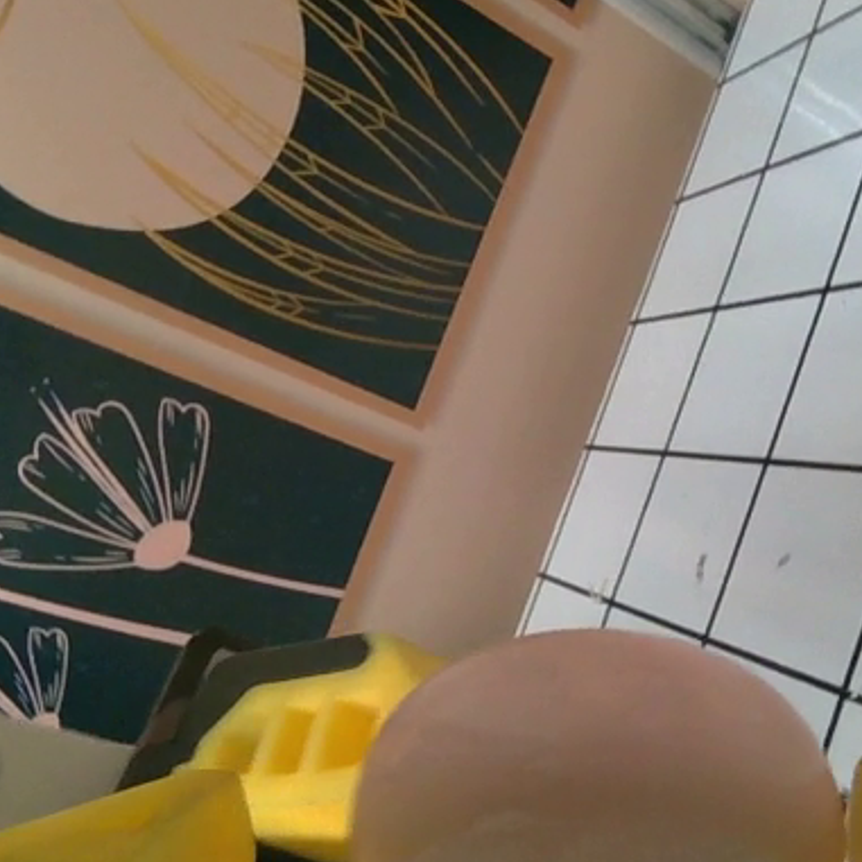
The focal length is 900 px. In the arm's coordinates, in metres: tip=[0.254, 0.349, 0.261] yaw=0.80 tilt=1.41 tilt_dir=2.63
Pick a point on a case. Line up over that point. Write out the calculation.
Case: pixel (593, 826)
Spot straight below the gripper: (544, 814)
Error right in the picture ~ 0.015 m
Error up in the picture ~ -0.009 m
Picture right, in the arm's axes = (cos(yaw), sin(yaw)) = (cos(0.80), sin(0.80)) = (0.697, 0.717)
Picture up, in the arm's axes = (-sin(yaw), cos(yaw)) = (-0.717, 0.697)
Move = error right * picture right + error up * picture up = 0.015 * (0.697, 0.717) + (-0.009) * (-0.717, 0.697) = (0.017, 0.004) m
Goal = tip + move = (0.254, 0.349) + (0.017, 0.004) = (0.271, 0.353) m
Distance to move = sqrt(0.017**2 + 0.004**2) = 0.017 m
Already lined up (within 0.02 m)? 0.017 < 0.02, so yes
